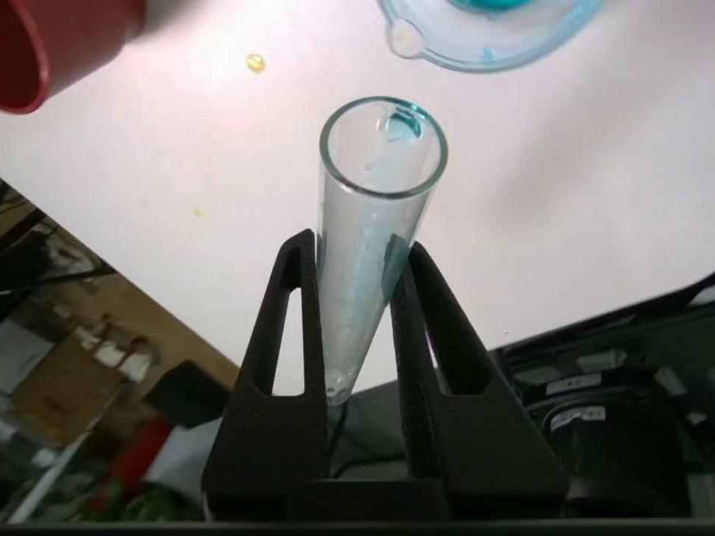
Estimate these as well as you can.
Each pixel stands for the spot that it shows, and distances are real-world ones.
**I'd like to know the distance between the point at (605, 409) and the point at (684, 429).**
0.054 meters.

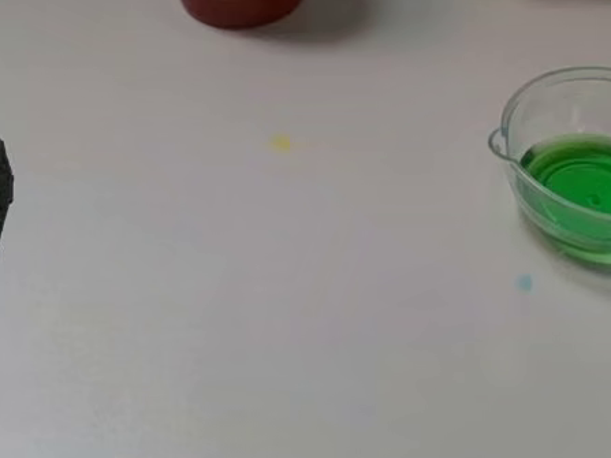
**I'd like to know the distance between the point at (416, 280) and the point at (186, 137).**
0.128 meters.

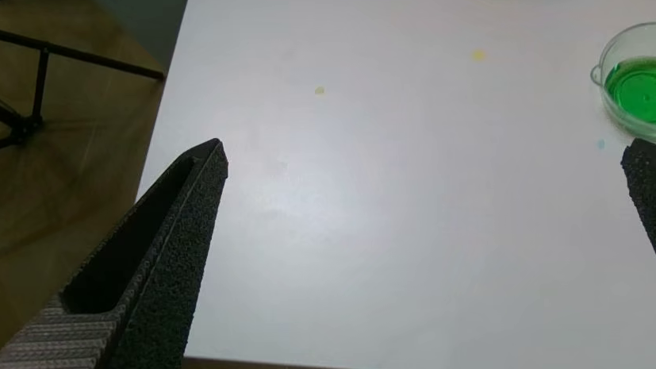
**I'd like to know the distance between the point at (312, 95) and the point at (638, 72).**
0.274 meters.

